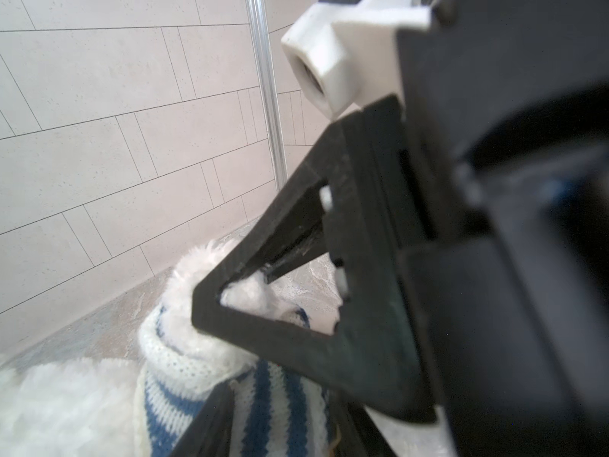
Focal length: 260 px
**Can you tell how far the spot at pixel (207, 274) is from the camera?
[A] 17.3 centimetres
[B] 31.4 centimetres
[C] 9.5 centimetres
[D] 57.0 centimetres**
C

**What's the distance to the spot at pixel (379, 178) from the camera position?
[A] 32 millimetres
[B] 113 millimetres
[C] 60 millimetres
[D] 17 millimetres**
C

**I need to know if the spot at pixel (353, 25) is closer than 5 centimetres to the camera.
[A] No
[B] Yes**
A

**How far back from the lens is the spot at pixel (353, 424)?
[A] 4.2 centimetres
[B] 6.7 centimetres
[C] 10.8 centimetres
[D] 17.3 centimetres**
B

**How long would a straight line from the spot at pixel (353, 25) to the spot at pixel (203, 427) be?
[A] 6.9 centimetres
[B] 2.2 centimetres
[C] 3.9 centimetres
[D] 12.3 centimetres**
D

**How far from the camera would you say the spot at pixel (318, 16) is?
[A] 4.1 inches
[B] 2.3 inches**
A

